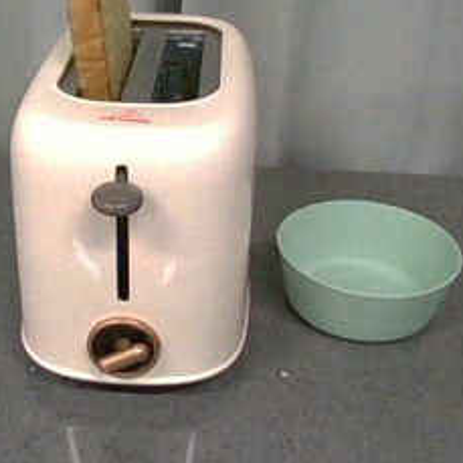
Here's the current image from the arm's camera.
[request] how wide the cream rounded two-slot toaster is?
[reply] 12.1 cm
